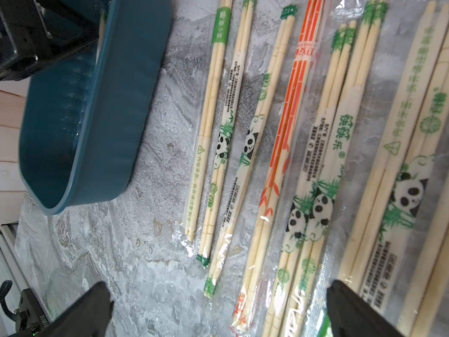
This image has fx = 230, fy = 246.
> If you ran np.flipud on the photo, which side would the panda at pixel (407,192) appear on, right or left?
right
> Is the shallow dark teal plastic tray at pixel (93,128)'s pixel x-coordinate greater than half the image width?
no
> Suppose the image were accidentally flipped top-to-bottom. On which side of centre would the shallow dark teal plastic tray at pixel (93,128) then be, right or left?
left
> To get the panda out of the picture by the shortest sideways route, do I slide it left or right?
right
